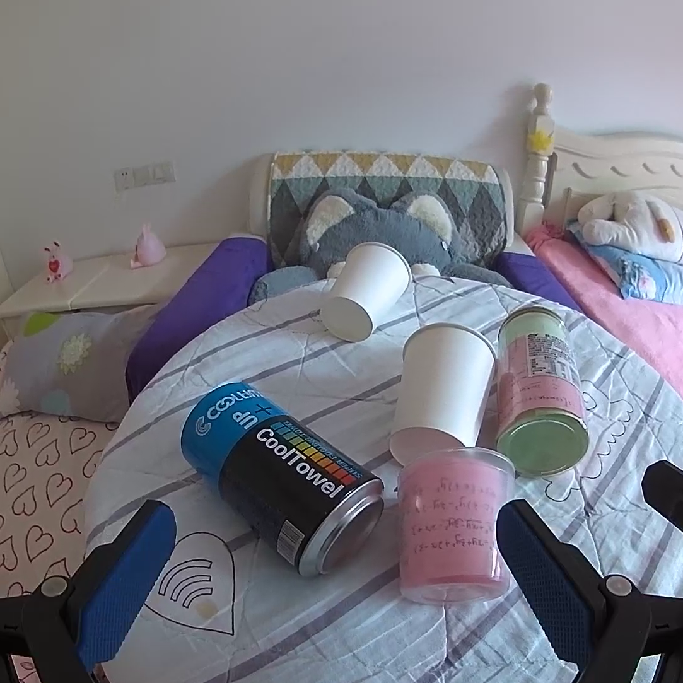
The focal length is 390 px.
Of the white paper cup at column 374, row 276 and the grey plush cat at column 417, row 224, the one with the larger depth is the grey plush cat.
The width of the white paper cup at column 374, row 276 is 5.8 centimetres.
